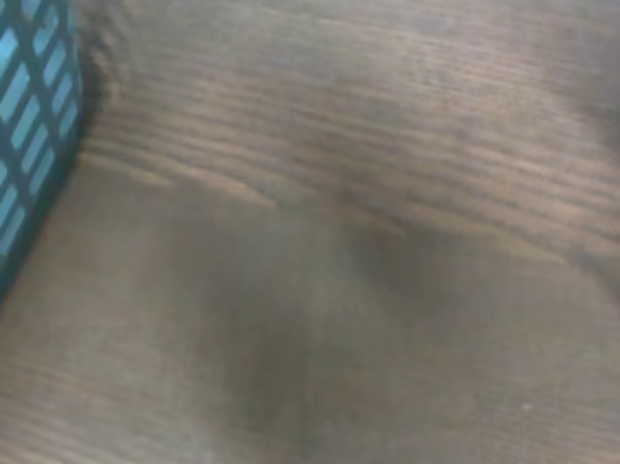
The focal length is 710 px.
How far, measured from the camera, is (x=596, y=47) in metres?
0.474

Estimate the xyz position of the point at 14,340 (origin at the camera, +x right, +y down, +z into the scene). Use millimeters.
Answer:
(-160, 58, 364)

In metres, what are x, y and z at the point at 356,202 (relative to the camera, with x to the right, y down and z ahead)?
(0.024, -0.016, 0.417)

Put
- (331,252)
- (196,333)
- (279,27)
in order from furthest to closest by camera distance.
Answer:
1. (279,27)
2. (331,252)
3. (196,333)

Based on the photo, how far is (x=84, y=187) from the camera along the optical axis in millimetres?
408

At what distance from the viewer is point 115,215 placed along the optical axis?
1.318 feet

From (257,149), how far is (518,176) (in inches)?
5.85

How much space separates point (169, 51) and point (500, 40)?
0.205 meters

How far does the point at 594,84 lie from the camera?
462mm

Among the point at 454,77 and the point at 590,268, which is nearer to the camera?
the point at 590,268

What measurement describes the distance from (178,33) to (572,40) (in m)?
0.243

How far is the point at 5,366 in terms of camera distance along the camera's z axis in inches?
14.09

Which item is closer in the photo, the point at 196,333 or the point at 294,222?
the point at 196,333

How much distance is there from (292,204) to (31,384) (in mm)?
176

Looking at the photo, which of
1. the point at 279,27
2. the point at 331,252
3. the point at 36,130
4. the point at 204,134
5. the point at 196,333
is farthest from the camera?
the point at 279,27

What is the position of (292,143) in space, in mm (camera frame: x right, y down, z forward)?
(-12, -52, 431)

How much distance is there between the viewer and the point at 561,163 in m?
0.437

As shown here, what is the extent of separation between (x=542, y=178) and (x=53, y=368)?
11.50 inches

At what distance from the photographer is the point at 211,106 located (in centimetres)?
43.9

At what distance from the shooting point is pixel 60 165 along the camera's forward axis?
14.92 inches

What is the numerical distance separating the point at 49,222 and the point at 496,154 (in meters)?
0.261

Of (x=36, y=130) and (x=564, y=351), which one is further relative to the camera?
(x=564, y=351)

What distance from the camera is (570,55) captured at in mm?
470
